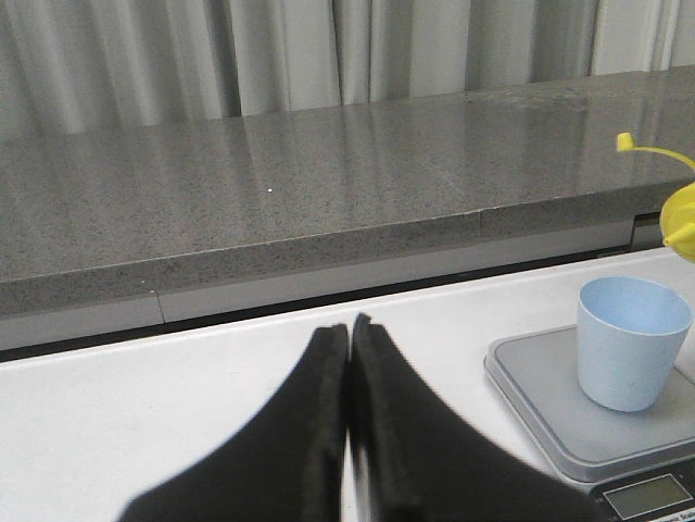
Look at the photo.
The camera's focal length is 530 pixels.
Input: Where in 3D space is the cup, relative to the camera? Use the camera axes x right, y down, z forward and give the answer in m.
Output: [0.223, 0.066, 0.420]
